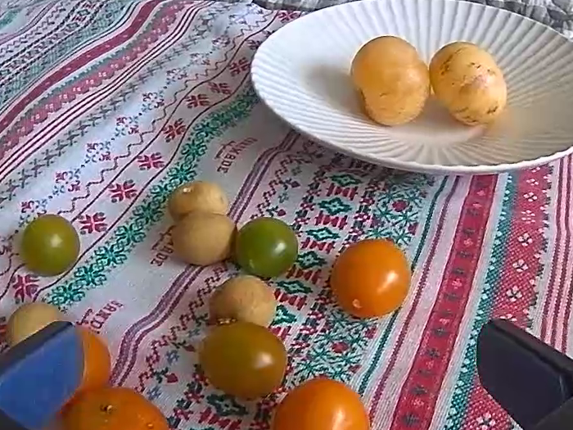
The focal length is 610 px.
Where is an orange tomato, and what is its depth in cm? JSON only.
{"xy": [368, 276], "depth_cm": 24.0}
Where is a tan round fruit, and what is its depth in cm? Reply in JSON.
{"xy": [469, 83], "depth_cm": 32.2}
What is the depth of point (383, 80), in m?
0.329
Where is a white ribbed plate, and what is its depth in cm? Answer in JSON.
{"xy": [560, 95], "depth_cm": 33.3}
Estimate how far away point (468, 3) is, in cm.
41.1
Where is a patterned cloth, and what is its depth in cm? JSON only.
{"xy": [5, 110], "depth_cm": 40.4}
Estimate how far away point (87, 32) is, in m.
0.500
